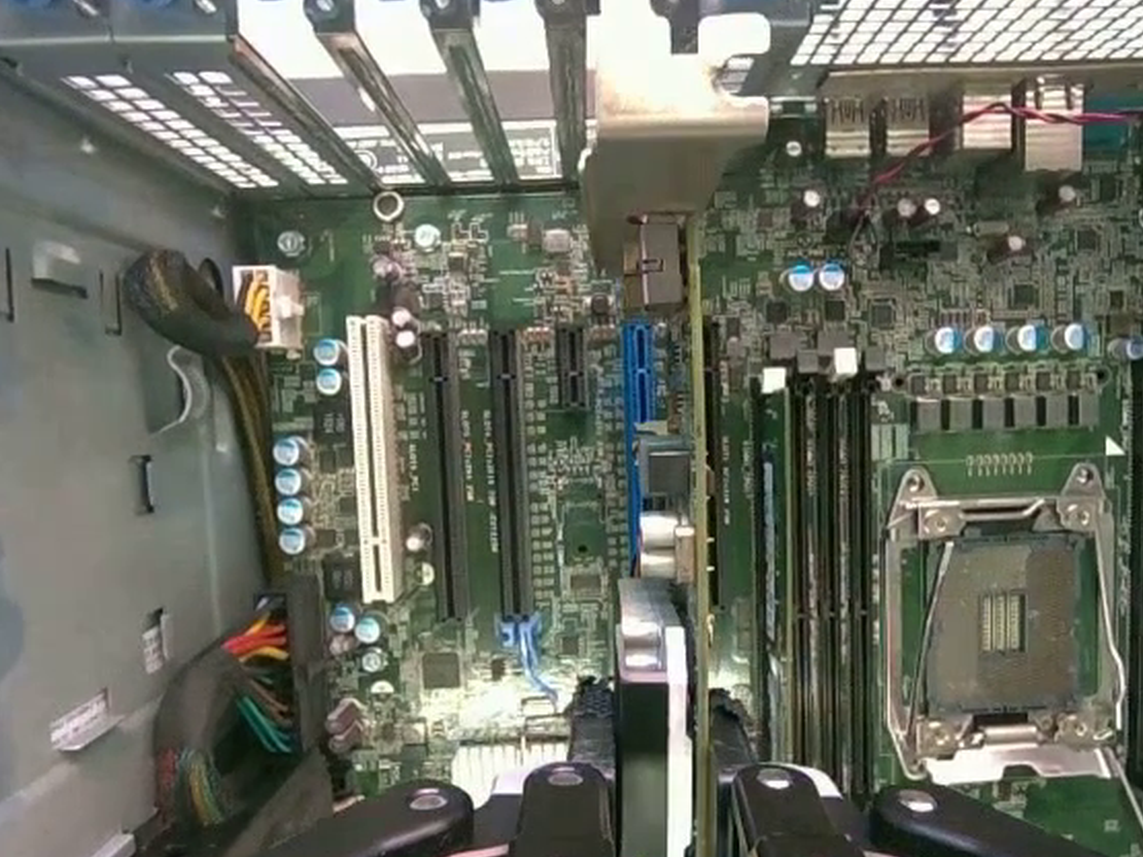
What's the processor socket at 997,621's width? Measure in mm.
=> I'd put it at 74 mm.
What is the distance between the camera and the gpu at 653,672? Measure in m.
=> The gpu at 653,672 sits about 0.132 m away.
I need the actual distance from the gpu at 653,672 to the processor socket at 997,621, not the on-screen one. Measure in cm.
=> Best guess: 17.8 cm.
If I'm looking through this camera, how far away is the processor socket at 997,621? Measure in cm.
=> Roughly 26.4 cm.
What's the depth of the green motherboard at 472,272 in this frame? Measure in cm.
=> I'd say 25.1 cm.
